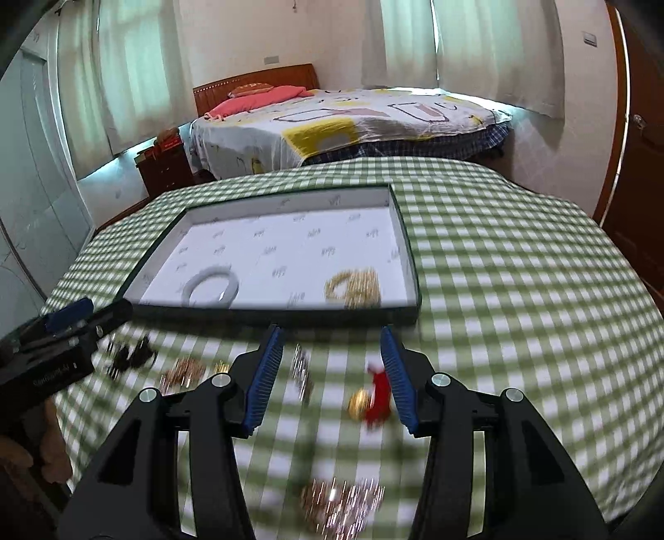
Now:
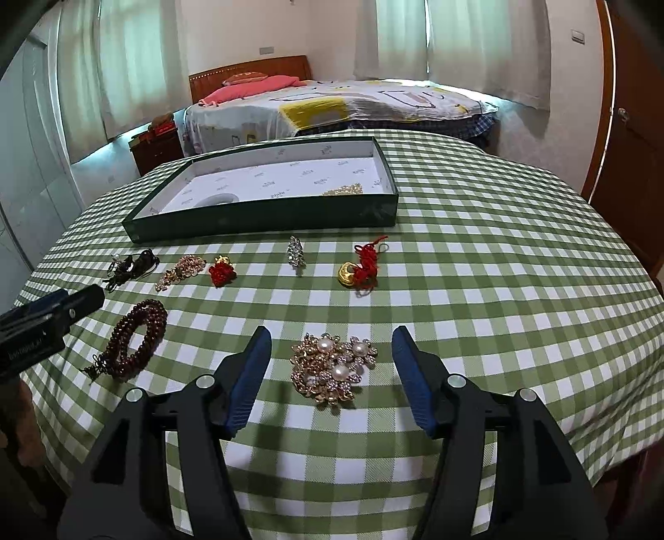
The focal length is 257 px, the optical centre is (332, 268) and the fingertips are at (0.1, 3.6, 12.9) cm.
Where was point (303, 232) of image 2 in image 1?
[309, 335]
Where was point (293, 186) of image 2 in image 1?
[297, 258]
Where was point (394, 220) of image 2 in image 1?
[413, 320]
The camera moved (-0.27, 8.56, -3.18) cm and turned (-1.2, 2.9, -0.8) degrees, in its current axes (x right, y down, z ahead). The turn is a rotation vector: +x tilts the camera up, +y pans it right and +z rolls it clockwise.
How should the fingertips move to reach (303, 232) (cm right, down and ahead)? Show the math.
In image 1: (309, 335)
Lens distortion: small
Corrected for the turn = (309, 335) rotated by (1.2, -2.9, 0.8) degrees = (295, 329)
Disparity in y = 329 − 232 = 97 px
Pixels from centre = 329 − 268 = 61 px
Depth = (focal length × move down − pixels from centre × move ahead) ÷ disparity = (257 × 8.56 − 61 × (-3.18)) ÷ 97 = (2199.92 − (-193.98)) ÷ 97 = 2393.9 ÷ 97 = 24.7 cm
Right of the camera = (x − centre x) × depth ÷ focal length = (303 − 332) × 24.7 ÷ 257 = -2.8 cm
Down from the camera = (y − centre y) × depth ÷ focal length = (232 − 268) × 24.7 ÷ 257 = -3.5 cm
From the fingertips = (right, down, depth) − fingertips = (-2.8, -3.5, 24.7) − (0.1, 3.6, 12.9) = (-2.9, -7.1, 11.8) cm
Is that point where the fingertips would close? no
